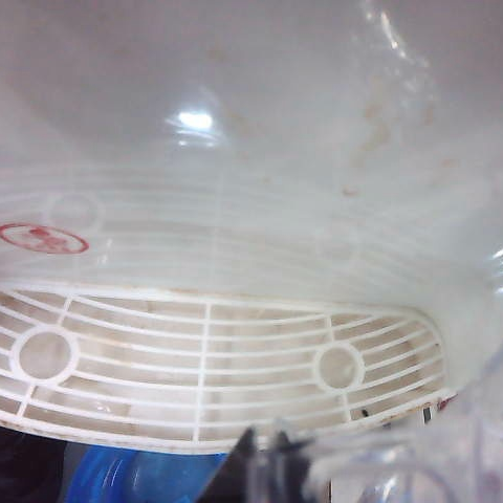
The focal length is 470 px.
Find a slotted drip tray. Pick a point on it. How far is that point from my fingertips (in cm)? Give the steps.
Where the fingertips would meet: pixel (261, 443), depth ≈ 9.5 cm
Slotted drip tray: pixel (204, 367), depth ≈ 20.3 cm
Ahead = object depth − fingertip depth = 20.3 − 9.5 = 10.8 cm
Right of the fingertips ≈ -3.5 cm
Down from the fingertips ≈ 1.1 cm
Total distance = √(ahead² + right² + down²) = √(10.8² + (-3.5)² + 1.1²) = 11.4 cm
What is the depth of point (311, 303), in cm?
21.8
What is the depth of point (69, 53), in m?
0.08
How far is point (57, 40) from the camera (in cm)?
7.4
